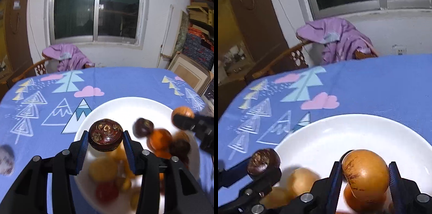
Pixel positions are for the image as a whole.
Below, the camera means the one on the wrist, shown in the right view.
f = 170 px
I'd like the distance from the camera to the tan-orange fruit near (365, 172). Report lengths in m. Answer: 0.105 meters
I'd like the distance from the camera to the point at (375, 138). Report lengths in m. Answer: 0.221 meters
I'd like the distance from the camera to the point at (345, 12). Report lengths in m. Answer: 1.176 meters
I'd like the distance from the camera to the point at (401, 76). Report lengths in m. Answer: 0.329 meters
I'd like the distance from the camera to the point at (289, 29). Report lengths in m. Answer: 1.270 meters
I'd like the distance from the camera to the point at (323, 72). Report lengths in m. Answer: 0.435 meters
